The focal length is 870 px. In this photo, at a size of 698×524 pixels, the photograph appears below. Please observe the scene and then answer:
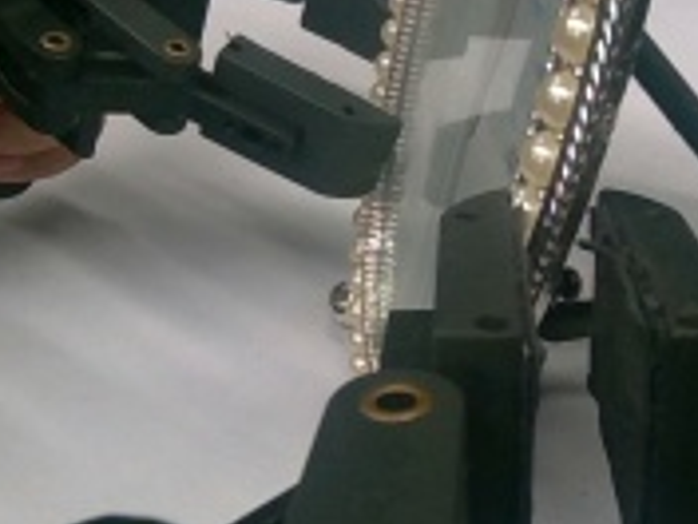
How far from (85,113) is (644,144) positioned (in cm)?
16.0

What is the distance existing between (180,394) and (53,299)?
0.06 meters

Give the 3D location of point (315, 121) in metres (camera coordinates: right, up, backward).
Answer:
(-0.007, 0.031, -0.189)

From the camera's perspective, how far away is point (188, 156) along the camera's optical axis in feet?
0.99

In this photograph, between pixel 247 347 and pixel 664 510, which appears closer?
pixel 664 510

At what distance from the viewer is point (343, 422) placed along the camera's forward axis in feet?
0.22

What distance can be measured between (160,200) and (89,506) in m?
0.11

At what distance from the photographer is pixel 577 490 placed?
0.609 ft

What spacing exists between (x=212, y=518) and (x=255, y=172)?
12.1 centimetres

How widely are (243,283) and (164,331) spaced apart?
2.5 centimetres

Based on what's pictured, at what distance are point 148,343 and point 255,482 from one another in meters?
0.06

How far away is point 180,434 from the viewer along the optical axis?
0.22 meters

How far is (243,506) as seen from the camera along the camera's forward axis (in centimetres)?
20.2

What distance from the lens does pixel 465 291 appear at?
80 mm

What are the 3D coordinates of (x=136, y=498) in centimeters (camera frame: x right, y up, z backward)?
(-4.7, -5.4, -21.0)

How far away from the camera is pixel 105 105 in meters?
0.20

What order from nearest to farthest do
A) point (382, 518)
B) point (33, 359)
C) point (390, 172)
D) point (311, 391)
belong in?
point (382, 518) → point (390, 172) → point (311, 391) → point (33, 359)

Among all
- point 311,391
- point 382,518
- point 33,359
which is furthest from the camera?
point 33,359

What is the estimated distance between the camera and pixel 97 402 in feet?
0.77

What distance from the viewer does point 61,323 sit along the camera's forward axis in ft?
0.85

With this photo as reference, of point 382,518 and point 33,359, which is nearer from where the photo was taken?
point 382,518

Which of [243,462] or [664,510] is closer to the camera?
[664,510]

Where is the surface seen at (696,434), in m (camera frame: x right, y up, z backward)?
(0.030, -0.015, -0.072)
